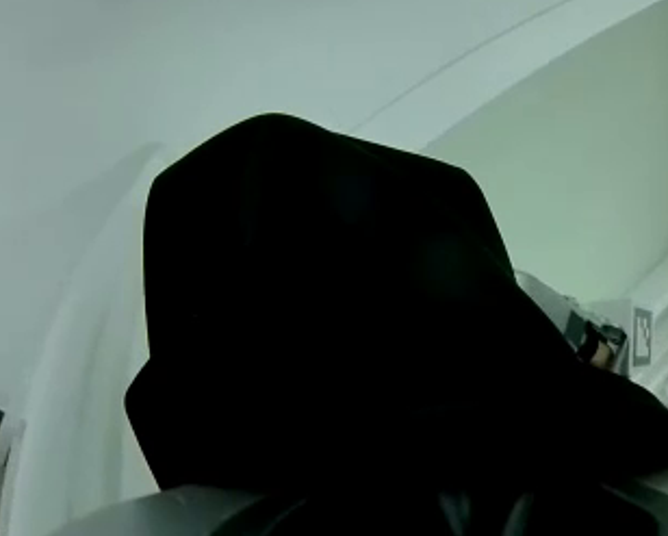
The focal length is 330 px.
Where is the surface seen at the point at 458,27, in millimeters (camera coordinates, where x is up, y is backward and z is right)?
(390, -430, 169)

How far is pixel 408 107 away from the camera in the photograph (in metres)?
0.493

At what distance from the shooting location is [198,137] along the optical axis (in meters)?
0.463

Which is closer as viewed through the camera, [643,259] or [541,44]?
[541,44]

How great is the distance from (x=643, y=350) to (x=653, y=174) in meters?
1.358

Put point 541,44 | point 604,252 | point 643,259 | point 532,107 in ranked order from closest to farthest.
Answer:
point 541,44 < point 532,107 < point 604,252 < point 643,259

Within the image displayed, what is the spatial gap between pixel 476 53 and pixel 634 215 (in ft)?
3.915

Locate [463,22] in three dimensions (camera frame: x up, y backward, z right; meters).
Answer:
(0.398, -0.427, 0.176)

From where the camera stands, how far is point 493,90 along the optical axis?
1.614 feet

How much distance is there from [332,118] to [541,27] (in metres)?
0.416

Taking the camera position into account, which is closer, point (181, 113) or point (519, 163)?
point (181, 113)

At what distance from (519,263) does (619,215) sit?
566 mm

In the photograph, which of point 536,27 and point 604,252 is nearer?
point 536,27

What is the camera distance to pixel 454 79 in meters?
0.476

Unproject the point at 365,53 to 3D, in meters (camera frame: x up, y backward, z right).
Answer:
(0.315, -0.441, 0.028)

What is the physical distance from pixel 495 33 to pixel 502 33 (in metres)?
0.015

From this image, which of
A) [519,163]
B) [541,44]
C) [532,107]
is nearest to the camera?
[541,44]

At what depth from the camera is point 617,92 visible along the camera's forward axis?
26.67 inches

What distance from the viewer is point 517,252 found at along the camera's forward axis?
3.016 feet

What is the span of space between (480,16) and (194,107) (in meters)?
0.454

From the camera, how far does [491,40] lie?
44.5 cm

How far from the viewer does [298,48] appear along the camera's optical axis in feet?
1.398

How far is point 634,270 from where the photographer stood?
1.247 metres
